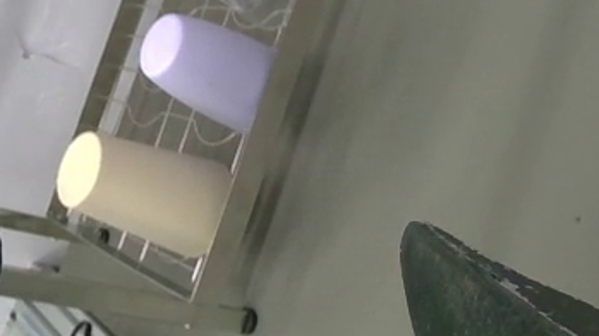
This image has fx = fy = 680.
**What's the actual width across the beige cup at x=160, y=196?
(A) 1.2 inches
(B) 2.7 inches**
(B) 2.7 inches

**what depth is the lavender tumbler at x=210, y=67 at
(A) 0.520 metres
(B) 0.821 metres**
(A) 0.520 metres

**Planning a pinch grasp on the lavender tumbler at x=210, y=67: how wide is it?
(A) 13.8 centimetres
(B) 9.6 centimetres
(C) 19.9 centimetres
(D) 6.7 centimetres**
(D) 6.7 centimetres

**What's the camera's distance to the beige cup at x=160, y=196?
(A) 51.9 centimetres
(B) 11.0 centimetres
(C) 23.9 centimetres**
(A) 51.9 centimetres

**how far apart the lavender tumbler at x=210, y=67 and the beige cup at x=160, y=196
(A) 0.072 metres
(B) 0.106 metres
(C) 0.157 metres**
(B) 0.106 metres

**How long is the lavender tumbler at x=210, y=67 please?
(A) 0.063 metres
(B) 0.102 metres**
(B) 0.102 metres

